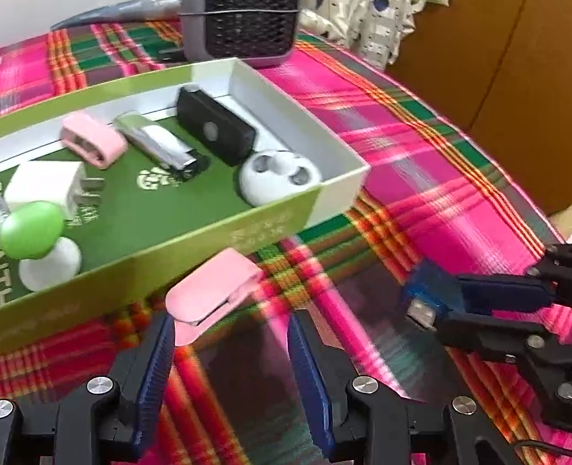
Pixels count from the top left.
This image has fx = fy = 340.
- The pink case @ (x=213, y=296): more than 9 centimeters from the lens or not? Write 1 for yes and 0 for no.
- 1
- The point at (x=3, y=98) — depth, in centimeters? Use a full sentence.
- In this image, the depth of the point at (x=3, y=98) is roughly 20.7 centimeters.
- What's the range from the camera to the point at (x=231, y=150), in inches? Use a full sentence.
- Along the camera's viewing axis, the point at (x=231, y=150) is 7.9 inches out.
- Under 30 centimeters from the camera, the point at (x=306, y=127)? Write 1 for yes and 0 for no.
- 1
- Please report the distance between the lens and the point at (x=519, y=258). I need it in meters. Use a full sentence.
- The camera is separated from the point at (x=519, y=258) by 0.220 meters.
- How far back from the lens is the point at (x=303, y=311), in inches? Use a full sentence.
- The point at (x=303, y=311) sits 4.6 inches from the camera.
